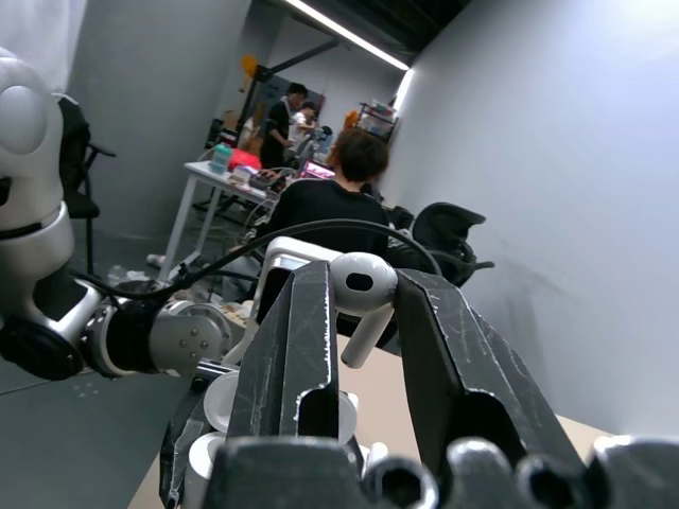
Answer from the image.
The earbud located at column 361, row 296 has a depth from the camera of 100 millimeters.
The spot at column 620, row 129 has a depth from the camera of 1130 millimeters.
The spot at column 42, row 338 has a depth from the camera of 297 millimeters.
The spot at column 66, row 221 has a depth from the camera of 285 millimeters.
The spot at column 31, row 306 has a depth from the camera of 289 millimeters.
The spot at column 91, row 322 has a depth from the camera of 316 millimeters.
